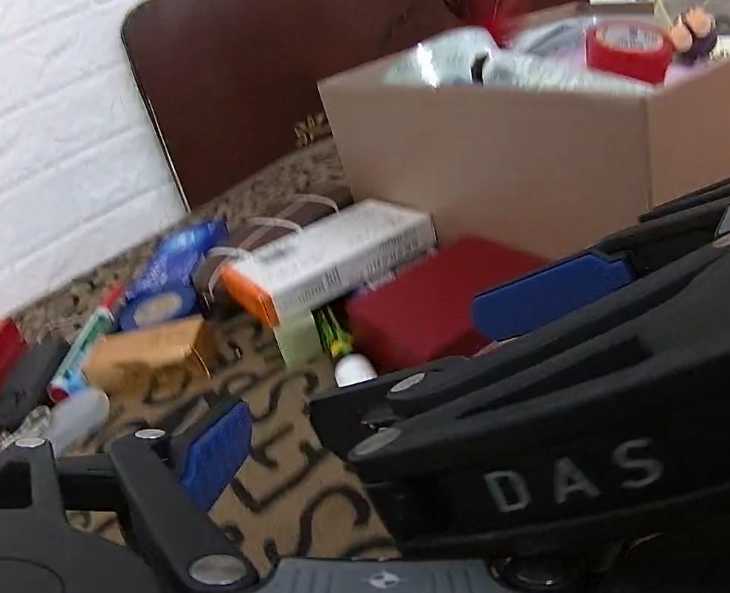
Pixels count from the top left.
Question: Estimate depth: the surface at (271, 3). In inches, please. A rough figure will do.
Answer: Looks like 21 inches.

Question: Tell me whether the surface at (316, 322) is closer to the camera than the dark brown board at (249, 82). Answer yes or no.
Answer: yes

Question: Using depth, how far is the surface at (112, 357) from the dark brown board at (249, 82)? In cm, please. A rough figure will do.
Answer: Best guess: 37 centimeters.

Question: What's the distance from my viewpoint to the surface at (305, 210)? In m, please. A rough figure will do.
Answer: About 0.35 meters from the camera.

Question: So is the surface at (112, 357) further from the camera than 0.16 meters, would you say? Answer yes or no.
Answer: yes

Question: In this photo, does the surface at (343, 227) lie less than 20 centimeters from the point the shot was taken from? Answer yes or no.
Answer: no

